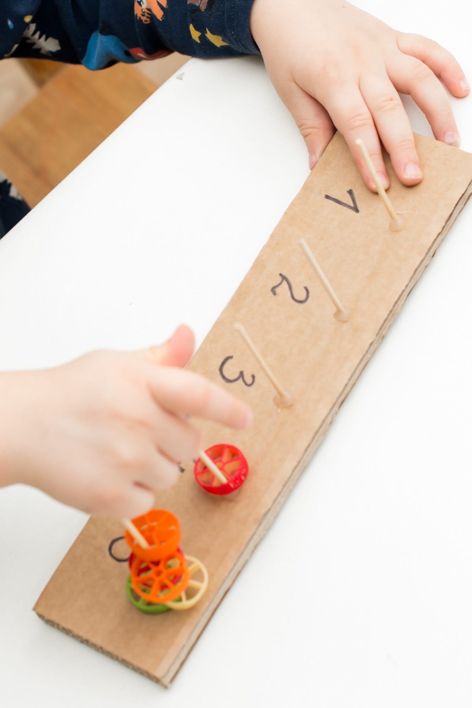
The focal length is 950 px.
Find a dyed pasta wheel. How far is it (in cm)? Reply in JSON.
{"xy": [159, 578], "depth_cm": 38.0}
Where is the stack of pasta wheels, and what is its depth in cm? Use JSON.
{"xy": [162, 566], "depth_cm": 38.0}
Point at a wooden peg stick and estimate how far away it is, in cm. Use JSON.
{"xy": [380, 190], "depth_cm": 44.3}
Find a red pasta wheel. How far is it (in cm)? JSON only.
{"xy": [226, 466], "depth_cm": 41.2}
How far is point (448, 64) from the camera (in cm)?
48.9
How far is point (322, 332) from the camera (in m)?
0.437
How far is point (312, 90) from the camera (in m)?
0.488
